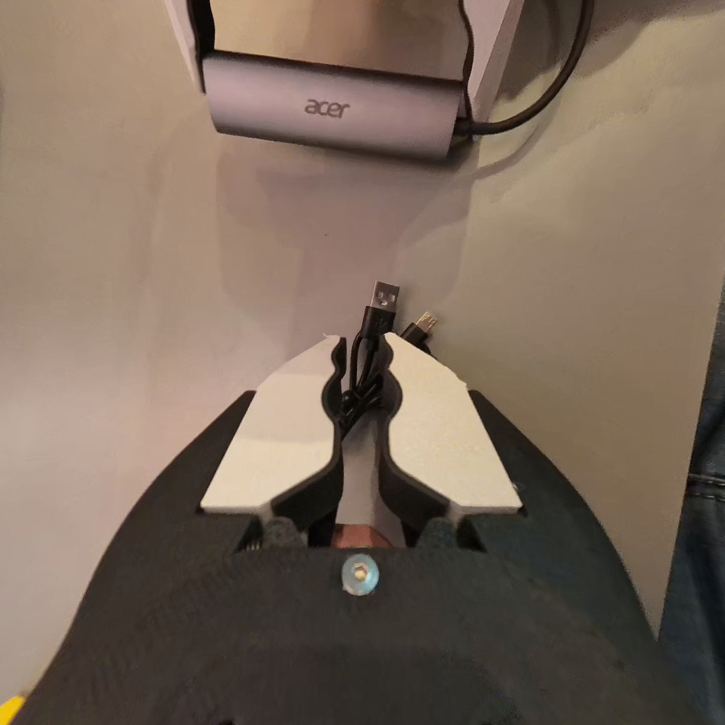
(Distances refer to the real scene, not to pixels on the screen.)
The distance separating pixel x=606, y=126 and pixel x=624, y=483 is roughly 16.0 cm.
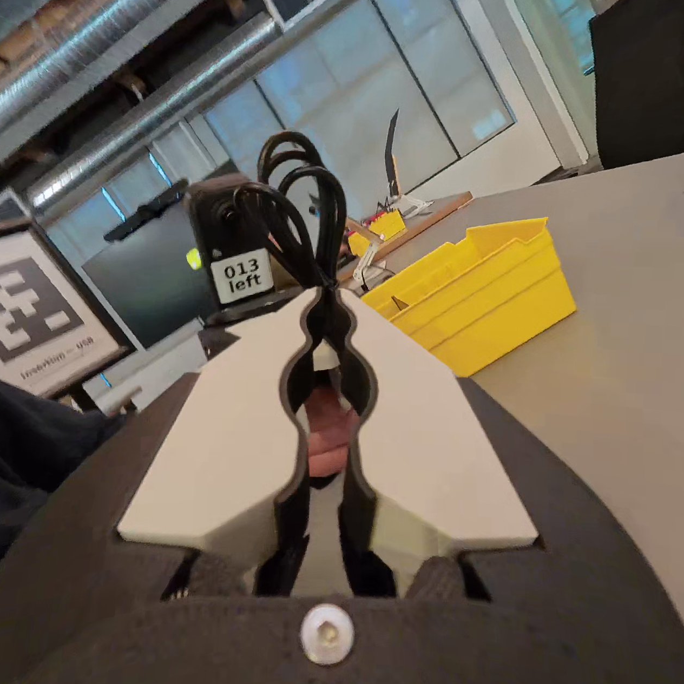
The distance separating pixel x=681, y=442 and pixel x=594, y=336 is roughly 16.1 cm.
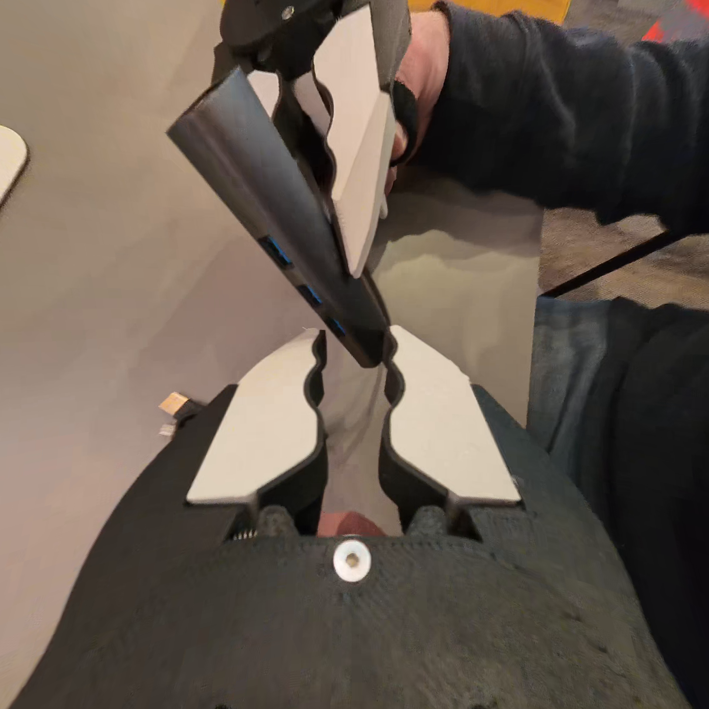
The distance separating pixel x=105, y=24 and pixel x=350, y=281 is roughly 38.5 cm.
